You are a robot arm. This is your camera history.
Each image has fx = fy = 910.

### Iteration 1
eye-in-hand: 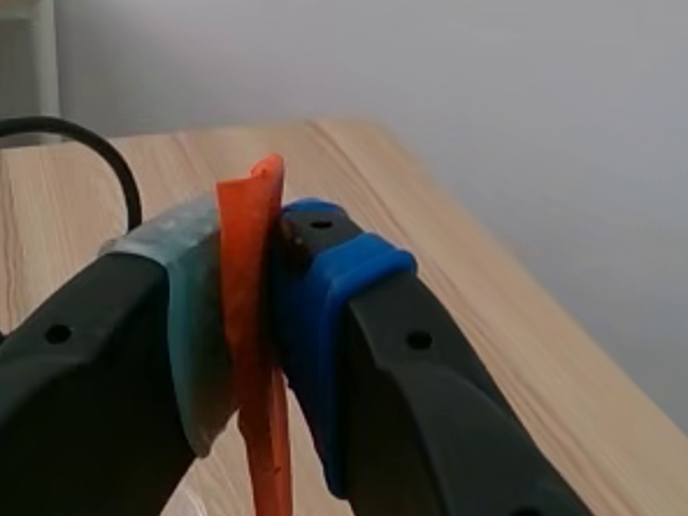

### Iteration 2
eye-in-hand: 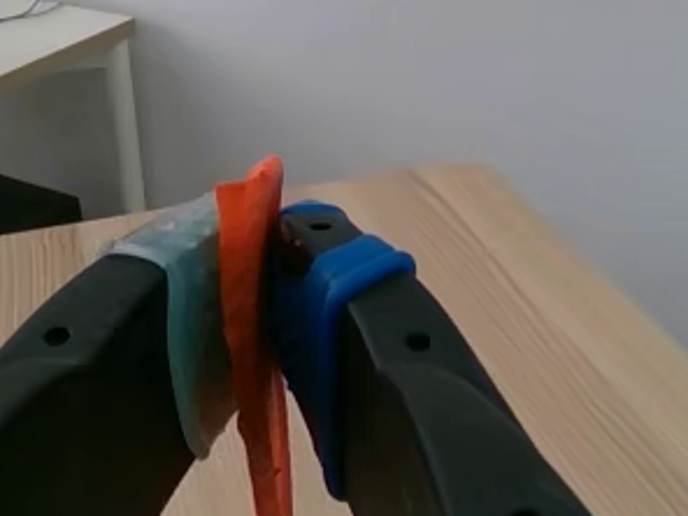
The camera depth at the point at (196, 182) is 1395 mm.
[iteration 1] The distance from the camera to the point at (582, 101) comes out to 1089 mm.
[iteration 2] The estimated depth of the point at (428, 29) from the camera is 1072 mm.
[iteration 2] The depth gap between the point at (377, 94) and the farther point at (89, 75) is 186 mm.
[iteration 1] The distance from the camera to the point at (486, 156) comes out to 1185 mm.
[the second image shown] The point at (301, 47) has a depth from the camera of 1175 mm.
